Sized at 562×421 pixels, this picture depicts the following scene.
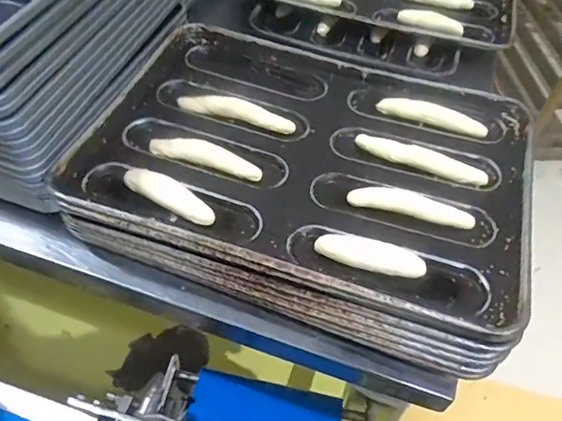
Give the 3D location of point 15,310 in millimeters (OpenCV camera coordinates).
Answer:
(-783, 295, 1524)

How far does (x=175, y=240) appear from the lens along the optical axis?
1.810ft

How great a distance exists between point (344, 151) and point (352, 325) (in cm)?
23.3

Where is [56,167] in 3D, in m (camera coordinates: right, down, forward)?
(-0.255, -0.049, 0.588)

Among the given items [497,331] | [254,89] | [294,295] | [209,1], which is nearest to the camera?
[497,331]

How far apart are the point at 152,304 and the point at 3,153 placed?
0.241 metres

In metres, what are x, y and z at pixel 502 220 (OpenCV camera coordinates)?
(0.255, 0.012, 0.596)

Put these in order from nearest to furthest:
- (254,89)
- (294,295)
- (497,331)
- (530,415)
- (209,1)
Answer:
(497,331), (294,295), (254,89), (209,1), (530,415)

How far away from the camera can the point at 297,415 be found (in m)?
0.690

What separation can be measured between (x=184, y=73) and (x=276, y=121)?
16.6 cm

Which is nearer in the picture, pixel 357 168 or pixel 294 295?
pixel 294 295

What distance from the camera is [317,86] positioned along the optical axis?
29.99 inches

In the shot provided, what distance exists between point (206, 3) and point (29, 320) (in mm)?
1063

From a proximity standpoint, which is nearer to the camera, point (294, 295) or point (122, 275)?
point (294, 295)

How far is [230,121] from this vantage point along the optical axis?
700mm

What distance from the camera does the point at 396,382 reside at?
57.4cm

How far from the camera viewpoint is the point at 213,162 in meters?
0.640

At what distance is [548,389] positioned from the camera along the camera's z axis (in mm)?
1618

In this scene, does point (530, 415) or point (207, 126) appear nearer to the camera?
point (207, 126)

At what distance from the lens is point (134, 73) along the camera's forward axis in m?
0.725

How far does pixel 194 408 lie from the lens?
684mm

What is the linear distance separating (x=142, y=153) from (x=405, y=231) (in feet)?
1.090

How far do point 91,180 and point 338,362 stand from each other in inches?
13.91
